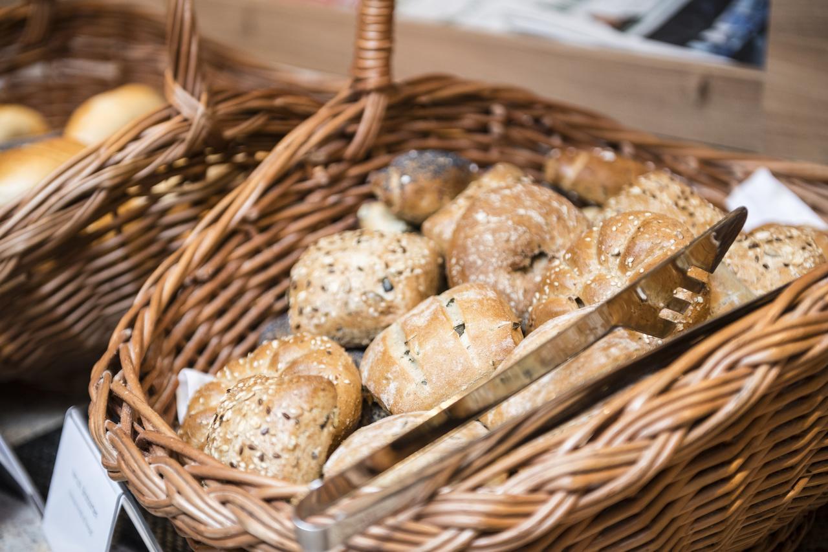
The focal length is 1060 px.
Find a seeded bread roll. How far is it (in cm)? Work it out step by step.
Location: (611, 264)
Opposite edges: (530, 309), (691, 233)
Span in the image = sqrt((691 - 530)^2 + (309 - 233)^2) = 178 px
Actual span ≈ 8.5 cm
Depth = focal length * actual span / span in the image = 1060 * 8.5 / 178 = 50.6 cm
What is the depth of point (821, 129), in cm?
72.3
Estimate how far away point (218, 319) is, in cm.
58.8
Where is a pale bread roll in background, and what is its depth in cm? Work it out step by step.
Location: (361, 283)
Opposite edges: (288, 310), (439, 255)
Span in the image = sqrt((439 - 288)^2 + (310 - 255)^2) = 161 px
Actual span ≈ 8.5 cm
Depth = focal length * actual span / span in the image = 1060 * 8.5 / 161 = 56.0 cm
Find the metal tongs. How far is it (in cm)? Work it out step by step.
Location: (621, 310)
Opposite edges: (300, 542), (744, 224)
Span in the image = sqrt((744 - 300)^2 + (542 - 224)^2) = 546 px
Actual span ≈ 20.8 cm
Depth = focal length * actual span / span in the image = 1060 * 20.8 / 546 = 40.4 cm
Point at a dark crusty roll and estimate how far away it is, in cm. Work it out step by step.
Location: (440, 348)
Opposite edges: (369, 389), (508, 307)
Span in the image = sqrt((508 - 369)^2 + (389 - 307)^2) = 161 px
Actual span ≈ 7.6 cm
Depth = focal length * actual span / span in the image = 1060 * 7.6 / 161 = 50.0 cm
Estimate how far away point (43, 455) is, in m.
0.625
